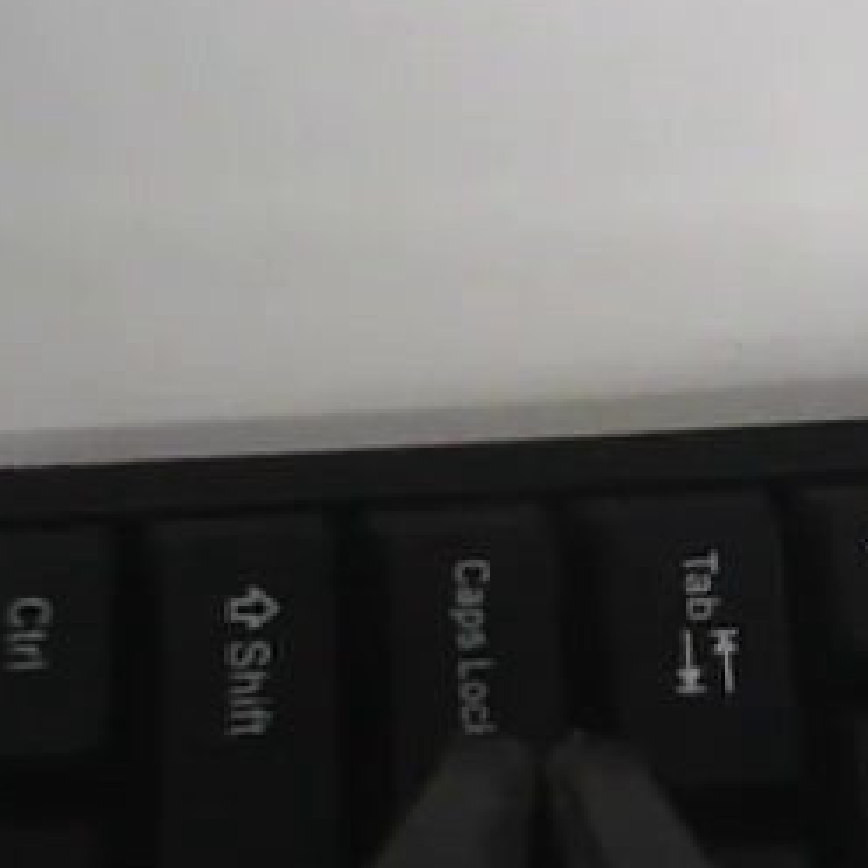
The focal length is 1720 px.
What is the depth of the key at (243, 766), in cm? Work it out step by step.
Physical span: about 1.4 cm
Edge pixels: (161, 767), (339, 765)
Span in the image = sqrt((339 - 161)^2 + (767 - 765)^2) = 178 px
Distance from the camera = focal length * physical span / span in the image = 1720 * 1.4 / 178 = 13.5 cm
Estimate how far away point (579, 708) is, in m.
0.142
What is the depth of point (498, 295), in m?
0.173
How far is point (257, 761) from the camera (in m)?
0.140
